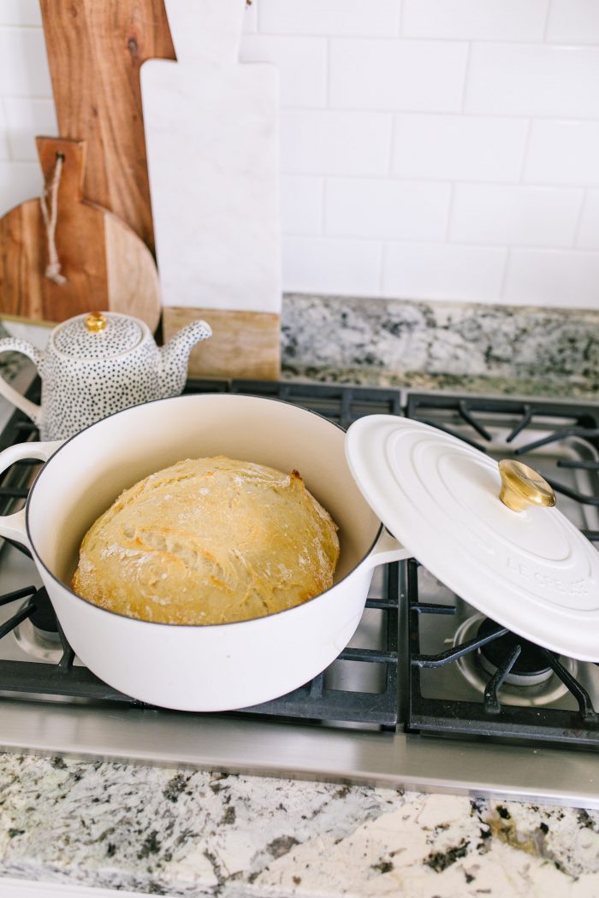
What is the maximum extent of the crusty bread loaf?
About 197mm.

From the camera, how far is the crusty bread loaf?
About 905mm.

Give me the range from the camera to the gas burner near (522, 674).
About 932mm.

